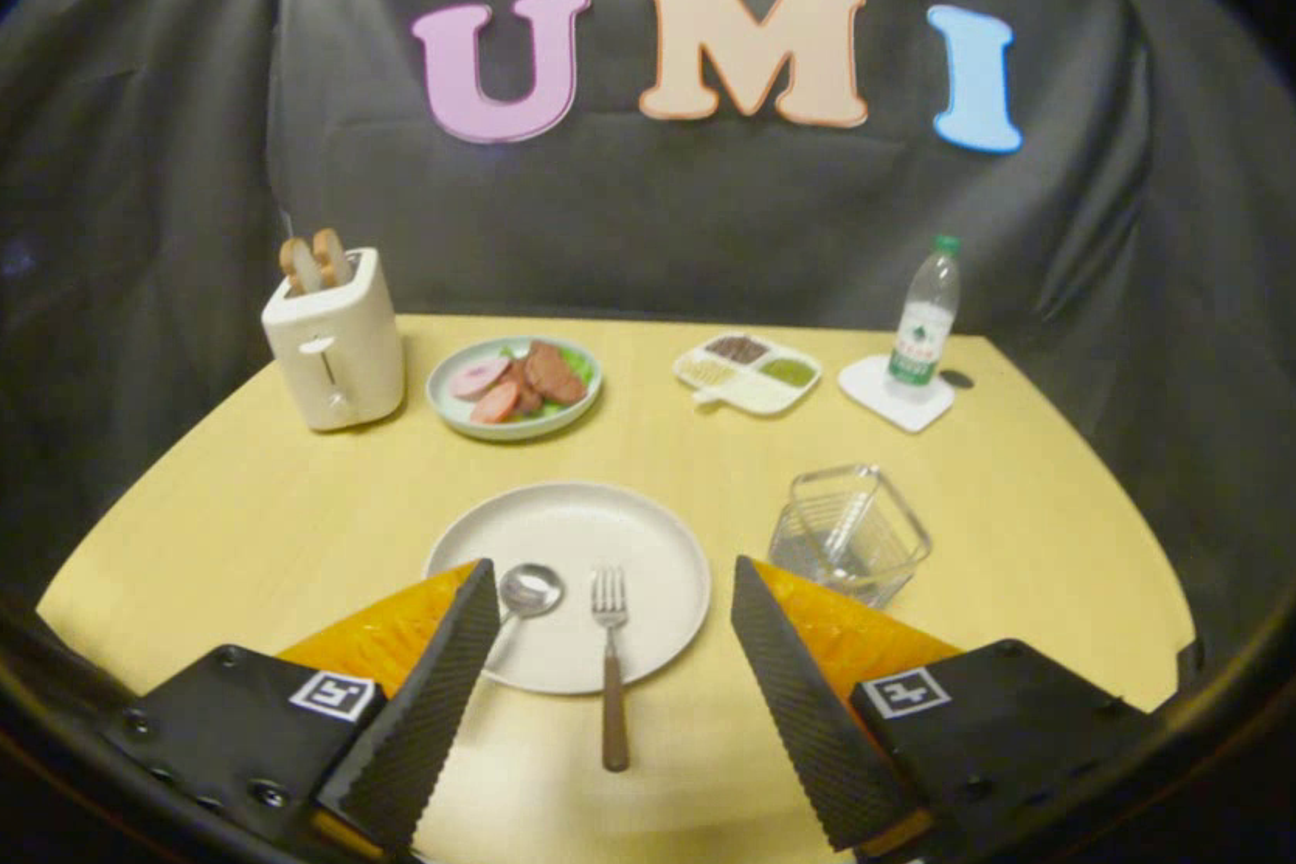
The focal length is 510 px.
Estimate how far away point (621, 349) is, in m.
0.728
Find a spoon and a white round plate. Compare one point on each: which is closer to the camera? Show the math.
Spoon: pixel (533, 585), depth ≈ 33.2 cm
White round plate: pixel (450, 407), depth ≈ 56.2 cm
Depths: 33.2 < 56.2
Answer: spoon
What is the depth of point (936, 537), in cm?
36.2
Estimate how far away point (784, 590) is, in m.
0.121
